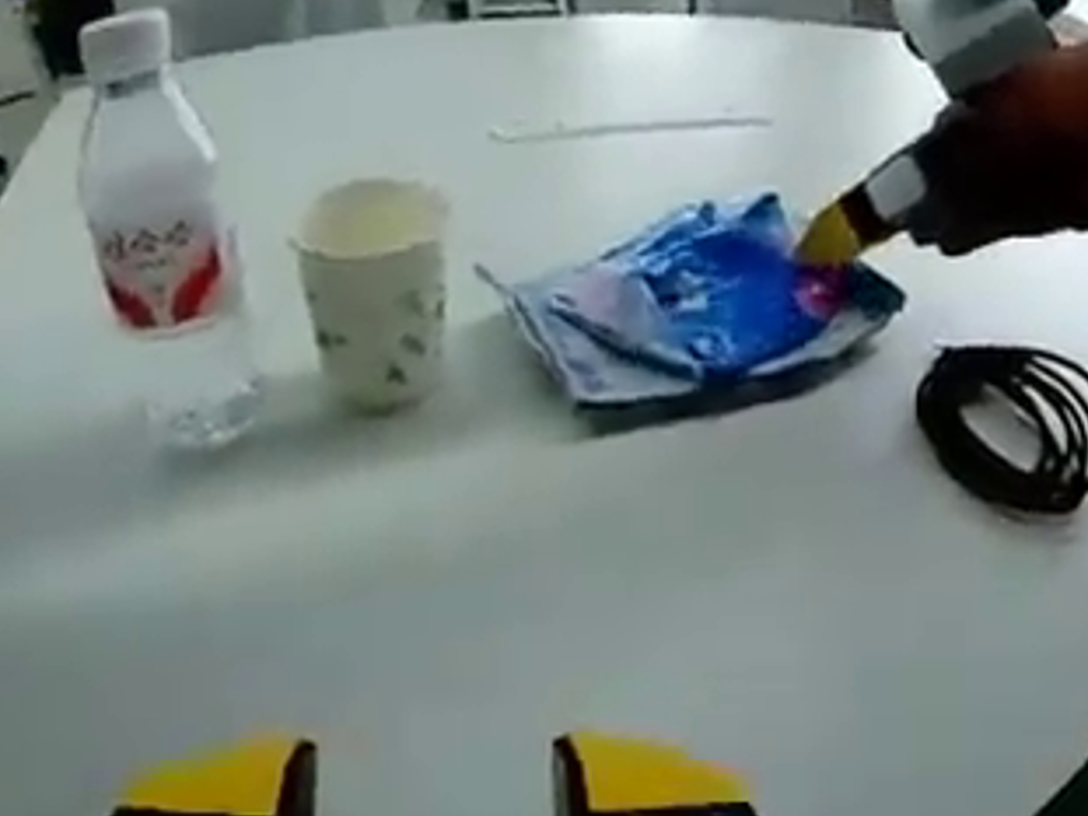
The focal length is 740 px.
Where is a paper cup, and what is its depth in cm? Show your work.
Pixel: (369, 369)
Edge pixels: (366, 407), (372, 180)
Span in the image = sqrt((372 - 366)^2 + (407 - 180)^2) = 227 px
Actual span: about 9.7 cm
Depth = focal length * actual span / span in the image = 740 * 9.7 / 227 = 31.6 cm
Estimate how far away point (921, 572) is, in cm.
22.9
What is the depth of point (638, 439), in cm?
29.6
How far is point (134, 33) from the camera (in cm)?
20.5
